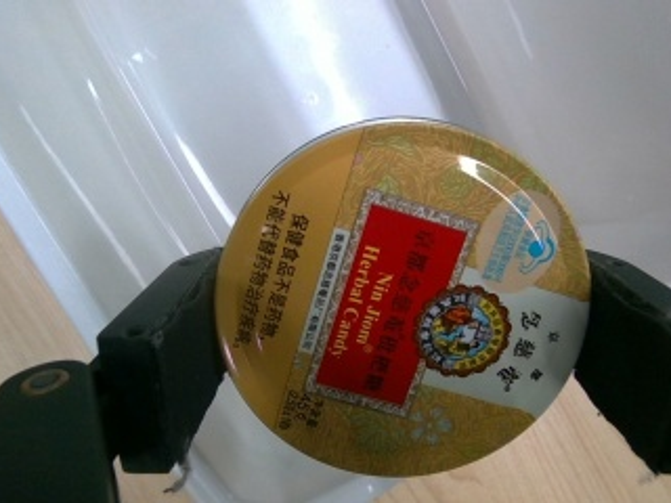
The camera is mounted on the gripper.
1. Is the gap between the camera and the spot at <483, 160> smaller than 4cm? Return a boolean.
false
